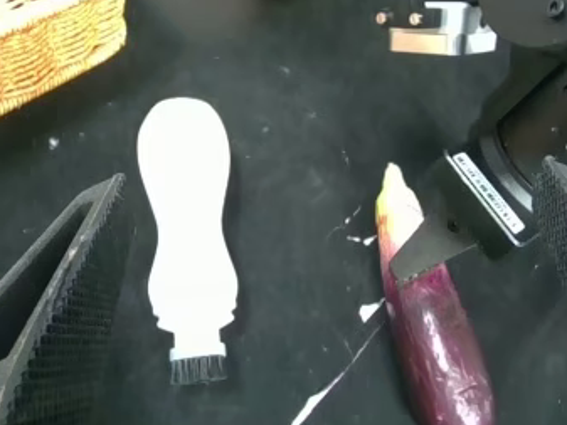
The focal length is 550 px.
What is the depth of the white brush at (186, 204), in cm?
28.9
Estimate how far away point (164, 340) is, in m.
0.270
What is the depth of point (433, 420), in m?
0.277
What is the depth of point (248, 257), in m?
0.298
